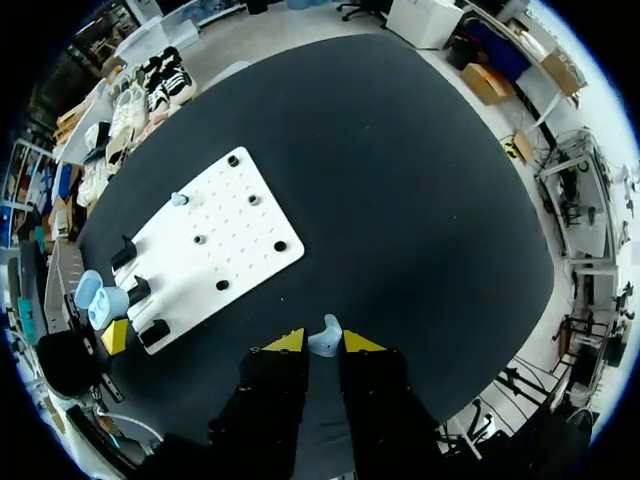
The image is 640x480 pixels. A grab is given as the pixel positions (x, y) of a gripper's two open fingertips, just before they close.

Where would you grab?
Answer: [[181, 217], [192, 190]]

